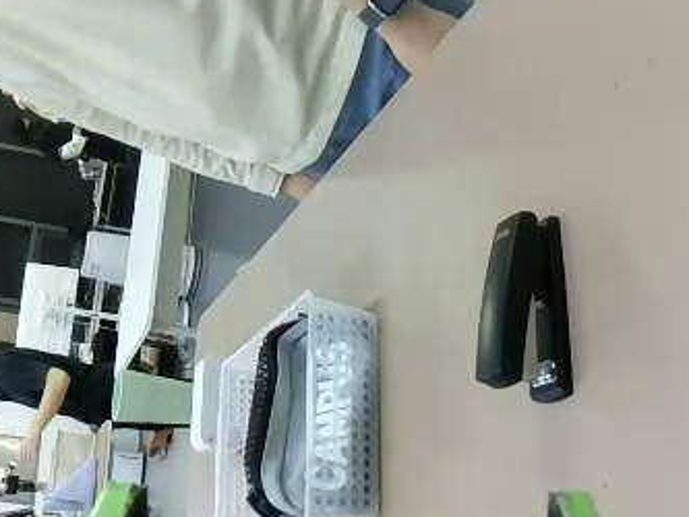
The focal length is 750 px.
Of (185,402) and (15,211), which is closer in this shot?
(185,402)

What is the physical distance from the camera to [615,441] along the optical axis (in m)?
0.404

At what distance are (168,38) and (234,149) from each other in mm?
197

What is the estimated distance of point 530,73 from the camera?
0.540 m

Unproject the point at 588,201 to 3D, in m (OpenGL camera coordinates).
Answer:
(0.156, 0.036, -0.461)

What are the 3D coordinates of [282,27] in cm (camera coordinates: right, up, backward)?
(-7.2, 27.4, -85.8)

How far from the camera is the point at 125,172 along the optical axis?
6.280m

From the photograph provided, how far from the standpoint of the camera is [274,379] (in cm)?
69.0

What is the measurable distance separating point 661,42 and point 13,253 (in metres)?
6.740

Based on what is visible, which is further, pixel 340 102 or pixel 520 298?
pixel 340 102

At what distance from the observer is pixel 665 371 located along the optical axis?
1.247 ft

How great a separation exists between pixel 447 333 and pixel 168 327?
1.778 metres

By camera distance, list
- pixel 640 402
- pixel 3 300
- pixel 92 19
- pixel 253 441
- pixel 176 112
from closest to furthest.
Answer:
pixel 640 402 → pixel 253 441 → pixel 92 19 → pixel 176 112 → pixel 3 300

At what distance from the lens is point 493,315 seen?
0.448 meters

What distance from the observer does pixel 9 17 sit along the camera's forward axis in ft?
2.546

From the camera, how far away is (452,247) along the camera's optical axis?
0.606 metres

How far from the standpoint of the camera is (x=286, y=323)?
2.339 feet

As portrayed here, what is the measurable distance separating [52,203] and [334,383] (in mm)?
6439

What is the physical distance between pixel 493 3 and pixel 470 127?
11.0 cm

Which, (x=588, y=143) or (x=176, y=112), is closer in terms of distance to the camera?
(x=588, y=143)

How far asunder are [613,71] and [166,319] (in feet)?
6.378

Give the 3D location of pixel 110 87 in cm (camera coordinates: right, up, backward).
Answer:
(-28.6, 21.1, -87.5)

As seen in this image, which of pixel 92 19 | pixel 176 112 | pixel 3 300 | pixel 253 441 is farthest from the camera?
pixel 3 300
